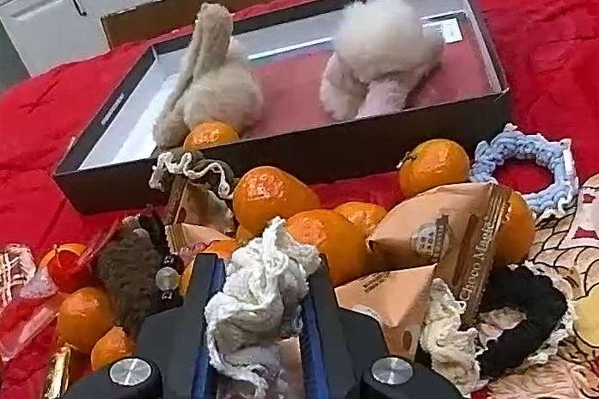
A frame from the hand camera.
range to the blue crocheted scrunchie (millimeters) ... 222
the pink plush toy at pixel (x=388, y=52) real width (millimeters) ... 56
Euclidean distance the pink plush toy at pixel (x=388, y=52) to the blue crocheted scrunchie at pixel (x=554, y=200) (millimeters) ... 125
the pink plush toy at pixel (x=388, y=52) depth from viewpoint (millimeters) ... 293
